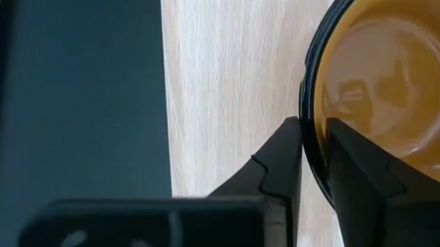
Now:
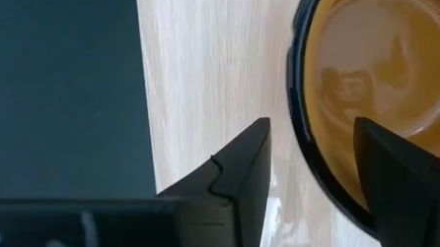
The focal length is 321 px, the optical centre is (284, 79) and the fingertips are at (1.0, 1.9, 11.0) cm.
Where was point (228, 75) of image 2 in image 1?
[241, 93]
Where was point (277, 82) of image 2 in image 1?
[286, 100]
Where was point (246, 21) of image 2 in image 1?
[259, 45]
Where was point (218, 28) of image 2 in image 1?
[234, 50]
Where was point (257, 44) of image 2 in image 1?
[269, 66]
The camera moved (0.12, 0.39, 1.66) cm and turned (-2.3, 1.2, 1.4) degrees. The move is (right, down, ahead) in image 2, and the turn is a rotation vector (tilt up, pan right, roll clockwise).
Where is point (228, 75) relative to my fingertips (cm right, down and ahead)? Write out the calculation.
Same point in image 1: (241, 93)
Lens distortion: small
Without the rotation = (241, 93) rotated by (2.3, -1.2, -1.4) degrees = (234, 81)
Disparity in x = 234 - 228 = 6 px, too small to triangulate
Estimated depth ~ 17.1 cm
Right of the camera = (x - centre x) * depth / focal length = (228 - 284) * 17.1 / 321 = -3.0 cm
Down from the camera = (y - centre y) * depth / focal length = (75 - 79) * 17.1 / 321 = -0.2 cm
Offset = (right, down, depth) - fingertips = (-3.0, -0.2, 17.1) - (1.0, 1.9, 11.0) = (-4.0, -2.1, 6.1) cm
Between the fingers? no
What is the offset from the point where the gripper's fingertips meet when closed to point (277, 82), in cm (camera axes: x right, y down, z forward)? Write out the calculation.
Same point in image 1: (286, 100)
Lens distortion: small
Without the rotation = (286, 100) rotated by (2.3, -1.2, -1.4) degrees = (280, 87)
Disparity in y = 87 - 82 = 5 px, too small to triangulate
Estimated depth ~ 17.3 cm
Right of the camera = (x - centre x) * depth / focal length = (277 - 284) * 17.3 / 321 = -0.4 cm
Down from the camera = (y - centre y) * depth / focal length = (82 - 79) * 17.3 / 321 = 0.2 cm
Offset = (right, down, depth) - fingertips = (-0.4, 0.2, 17.3) - (1.0, 1.9, 11.0) = (-1.4, -1.7, 6.3) cm
Between the fingers? no
